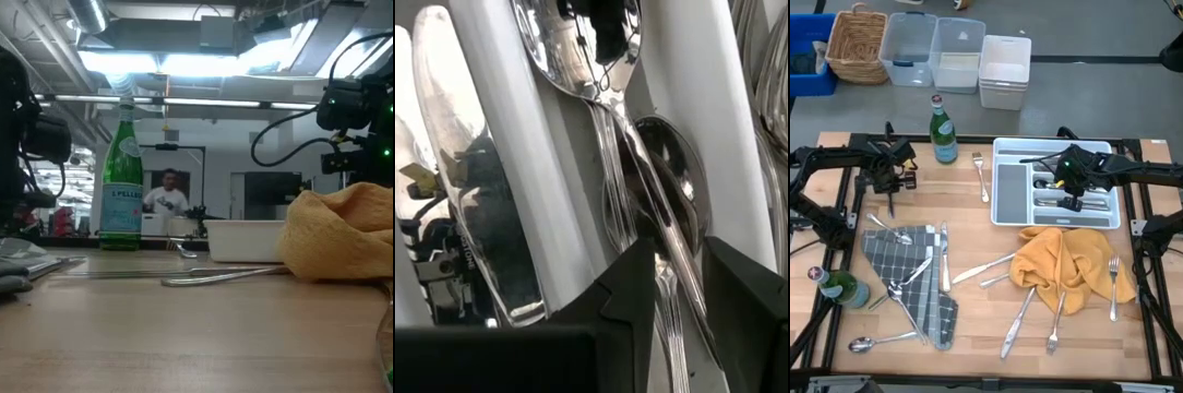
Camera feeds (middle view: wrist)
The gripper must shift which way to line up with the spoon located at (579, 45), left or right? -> Left
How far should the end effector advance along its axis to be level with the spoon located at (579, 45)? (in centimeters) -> Approx. 1.6 cm
